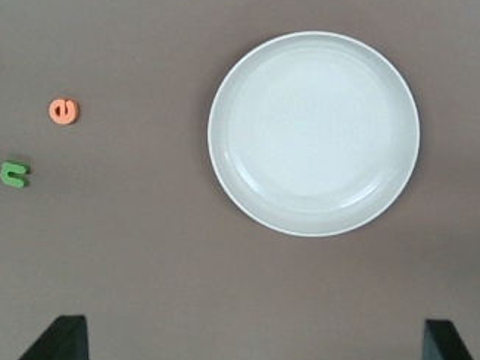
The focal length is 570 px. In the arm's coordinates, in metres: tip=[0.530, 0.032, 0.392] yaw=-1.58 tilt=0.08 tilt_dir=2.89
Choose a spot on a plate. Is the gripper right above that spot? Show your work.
Plate: pixel (312, 115)
Where the gripper would land: (290, 108)
Offset right in the image: about 0.021 m
Offset up in the image: about -0.008 m
Image right, in the arm's axes = (cos(yaw), sin(yaw)) = (cos(-1.58), sin(-1.58)) = (-0.009, -1.000)
Image up, in the arm's axes = (-sin(yaw), cos(yaw)) = (1.000, -0.009)
Move = offset right * image right + offset up * image up = 0.021 * (-0.009, -1.000) + (-0.008) * (1.000, -0.009) = (-0.008, -0.021) m
Goal = tip + move = (0.530, 0.032) + (-0.008, -0.021) = (0.522, 0.011) m
Length of the move = sqrt((-0.008)^2 + (-0.021)^2) = 0.022 m
Lined up (within 0.02 m)? 0.022 >= 0.02, so no
